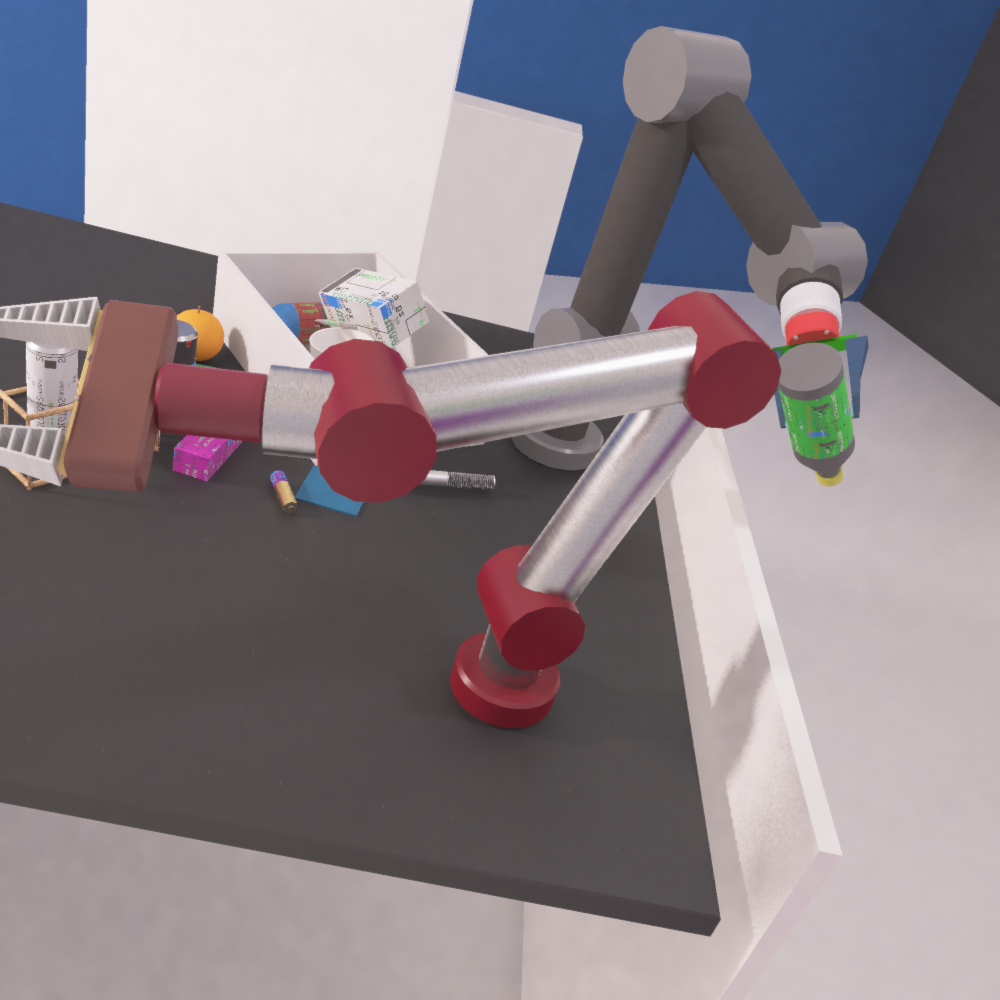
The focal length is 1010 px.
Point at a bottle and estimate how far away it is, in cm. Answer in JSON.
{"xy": [817, 409], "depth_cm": 103.3}
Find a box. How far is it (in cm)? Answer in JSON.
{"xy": [376, 305], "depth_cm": 134.9}
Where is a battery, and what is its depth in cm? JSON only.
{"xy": [284, 492], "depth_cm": 119.0}
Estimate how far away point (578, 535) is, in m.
0.899
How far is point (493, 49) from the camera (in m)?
3.827
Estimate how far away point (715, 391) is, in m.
0.814
